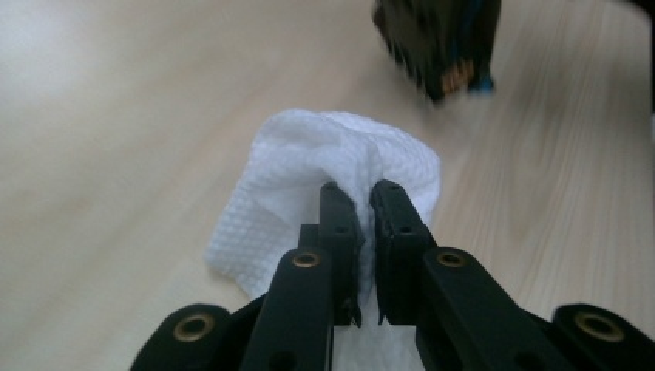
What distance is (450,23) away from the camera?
142 mm

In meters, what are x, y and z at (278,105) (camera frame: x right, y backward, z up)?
(-0.026, -0.179, 0.042)

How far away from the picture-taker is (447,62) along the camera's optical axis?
0.514ft

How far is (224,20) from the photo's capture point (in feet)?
0.677

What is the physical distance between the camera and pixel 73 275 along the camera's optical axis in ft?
0.390

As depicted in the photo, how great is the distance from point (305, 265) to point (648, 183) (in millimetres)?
242

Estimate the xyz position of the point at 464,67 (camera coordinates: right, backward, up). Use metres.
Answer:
(0.065, -0.159, 0.056)

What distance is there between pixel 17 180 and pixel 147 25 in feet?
0.359

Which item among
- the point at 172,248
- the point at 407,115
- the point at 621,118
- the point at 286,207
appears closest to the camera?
the point at 286,207

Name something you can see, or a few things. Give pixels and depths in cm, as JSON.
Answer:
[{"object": "wipe", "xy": [325, 178], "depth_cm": 10.1}]

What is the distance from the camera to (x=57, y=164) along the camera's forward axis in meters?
0.139

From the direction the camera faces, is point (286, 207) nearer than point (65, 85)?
Yes

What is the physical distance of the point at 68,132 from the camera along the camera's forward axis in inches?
5.80

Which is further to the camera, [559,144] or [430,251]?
[559,144]

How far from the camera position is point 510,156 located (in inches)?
7.56

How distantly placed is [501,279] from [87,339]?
16.3cm

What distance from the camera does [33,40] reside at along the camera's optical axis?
0.557 ft

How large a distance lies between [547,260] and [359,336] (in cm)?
12.1
